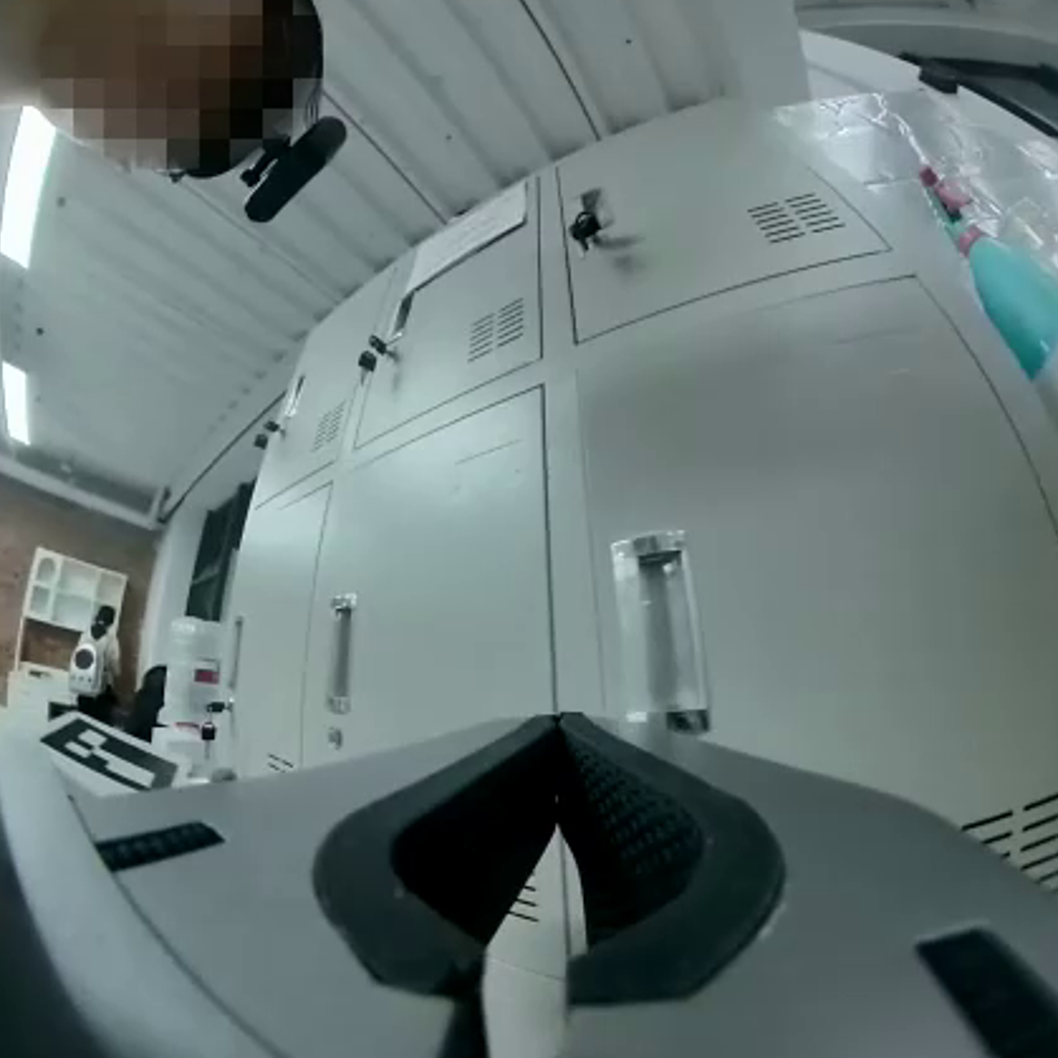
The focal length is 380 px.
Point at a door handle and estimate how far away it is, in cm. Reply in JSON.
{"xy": [660, 630], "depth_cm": 19.8}
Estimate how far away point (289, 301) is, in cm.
157.6
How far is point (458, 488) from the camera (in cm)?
30.5
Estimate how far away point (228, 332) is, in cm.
163.9
